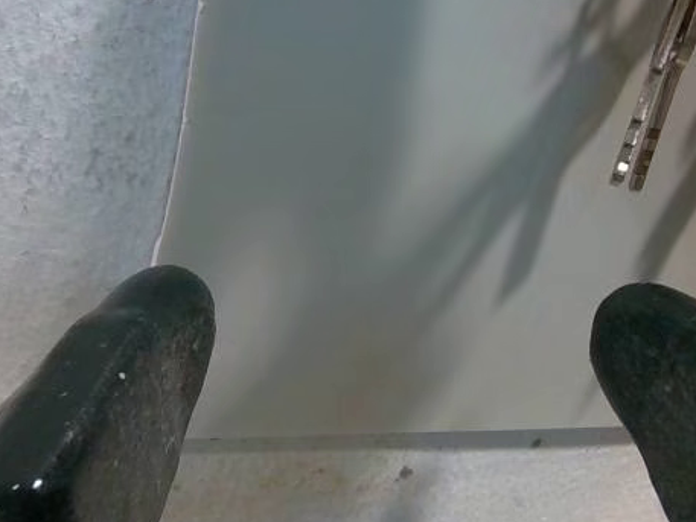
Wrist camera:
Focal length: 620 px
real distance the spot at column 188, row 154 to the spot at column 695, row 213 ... 0.175 m
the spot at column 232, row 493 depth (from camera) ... 0.193 m
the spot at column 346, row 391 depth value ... 0.190 m
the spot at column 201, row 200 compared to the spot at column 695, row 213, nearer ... the spot at column 201, row 200
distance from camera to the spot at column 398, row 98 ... 0.154 m
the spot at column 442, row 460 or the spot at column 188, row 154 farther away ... the spot at column 442, row 460
